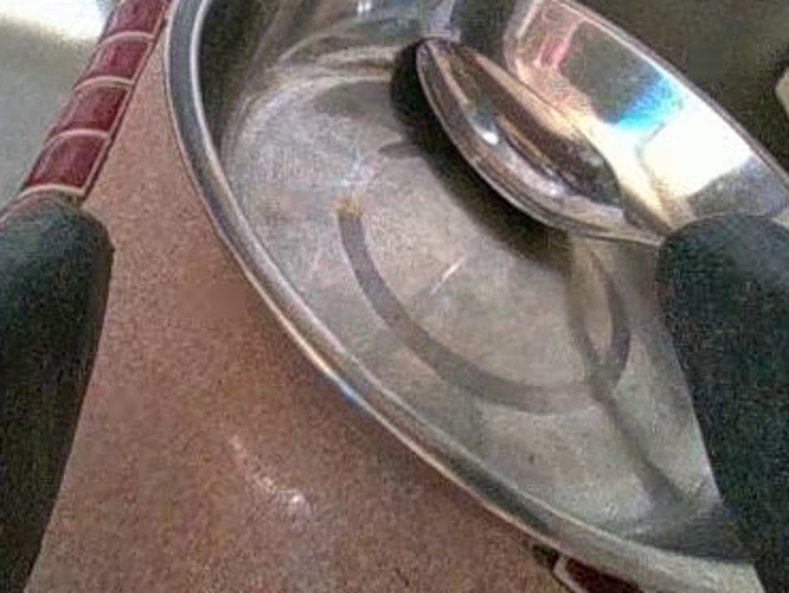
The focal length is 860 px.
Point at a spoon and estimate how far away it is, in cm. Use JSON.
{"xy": [510, 131], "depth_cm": 20.7}
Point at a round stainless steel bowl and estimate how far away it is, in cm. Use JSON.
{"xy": [500, 338], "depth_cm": 18.0}
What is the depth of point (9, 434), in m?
0.072
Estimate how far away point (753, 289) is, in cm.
8.4
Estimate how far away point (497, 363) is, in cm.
17.4
